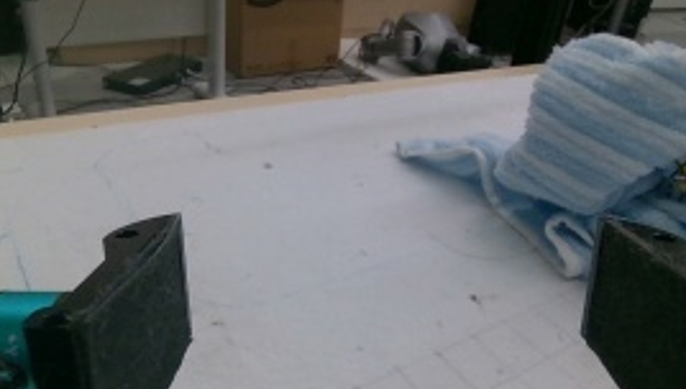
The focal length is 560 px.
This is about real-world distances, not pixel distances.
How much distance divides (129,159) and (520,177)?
8.92 inches

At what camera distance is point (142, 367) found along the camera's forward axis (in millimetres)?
78

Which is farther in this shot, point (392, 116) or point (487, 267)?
point (392, 116)

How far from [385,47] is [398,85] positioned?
206.1cm

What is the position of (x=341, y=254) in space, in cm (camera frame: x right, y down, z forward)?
(-0.1, 2.9, 26.8)

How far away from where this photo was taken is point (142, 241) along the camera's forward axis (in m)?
0.085

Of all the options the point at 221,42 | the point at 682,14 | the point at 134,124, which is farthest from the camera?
the point at 682,14

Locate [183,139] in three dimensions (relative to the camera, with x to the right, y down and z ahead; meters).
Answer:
(-0.105, -0.036, 0.363)

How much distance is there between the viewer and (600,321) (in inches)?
3.87

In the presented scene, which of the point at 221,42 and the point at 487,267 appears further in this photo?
the point at 221,42

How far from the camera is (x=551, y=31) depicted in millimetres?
1587

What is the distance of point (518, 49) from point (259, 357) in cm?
162.2

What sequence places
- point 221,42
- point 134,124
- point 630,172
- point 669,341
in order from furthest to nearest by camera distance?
point 221,42
point 134,124
point 630,172
point 669,341

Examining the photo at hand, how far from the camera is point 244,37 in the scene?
2.232 metres

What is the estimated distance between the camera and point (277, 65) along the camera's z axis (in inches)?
93.13

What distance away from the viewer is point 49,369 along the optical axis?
0.063 metres

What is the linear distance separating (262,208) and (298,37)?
2162 millimetres

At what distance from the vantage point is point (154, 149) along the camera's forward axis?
34.6cm

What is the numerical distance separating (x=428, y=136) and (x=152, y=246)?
35.5 centimetres

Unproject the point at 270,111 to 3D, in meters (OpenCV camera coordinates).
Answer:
(-0.056, -0.064, 0.428)

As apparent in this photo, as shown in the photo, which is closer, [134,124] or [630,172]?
[630,172]

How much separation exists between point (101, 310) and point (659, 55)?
28.2 centimetres

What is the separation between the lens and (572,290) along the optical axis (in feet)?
0.871
